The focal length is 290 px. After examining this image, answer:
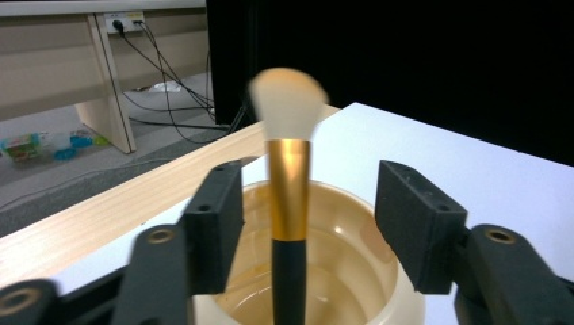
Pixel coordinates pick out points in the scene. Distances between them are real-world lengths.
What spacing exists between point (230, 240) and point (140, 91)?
8.392 ft

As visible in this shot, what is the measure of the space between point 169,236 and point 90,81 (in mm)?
1541

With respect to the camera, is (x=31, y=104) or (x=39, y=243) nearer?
(x=39, y=243)

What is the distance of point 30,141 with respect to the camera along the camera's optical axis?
4.785 feet

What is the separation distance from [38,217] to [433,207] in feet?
4.921

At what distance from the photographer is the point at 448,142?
42.0 cm

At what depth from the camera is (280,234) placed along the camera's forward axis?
4.32 inches

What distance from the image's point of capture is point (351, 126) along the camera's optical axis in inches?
17.58

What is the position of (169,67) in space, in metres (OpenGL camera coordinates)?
(-0.619, 0.506, -1.545)

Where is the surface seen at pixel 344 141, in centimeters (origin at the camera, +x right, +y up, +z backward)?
(7.9, 2.9, -40.3)

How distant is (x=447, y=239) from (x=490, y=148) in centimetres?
42.7

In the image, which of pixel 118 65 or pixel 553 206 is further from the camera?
pixel 118 65

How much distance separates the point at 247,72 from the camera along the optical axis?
1376mm

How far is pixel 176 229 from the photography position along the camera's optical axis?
0.068m

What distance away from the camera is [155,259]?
0.057 metres

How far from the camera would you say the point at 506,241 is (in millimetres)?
62
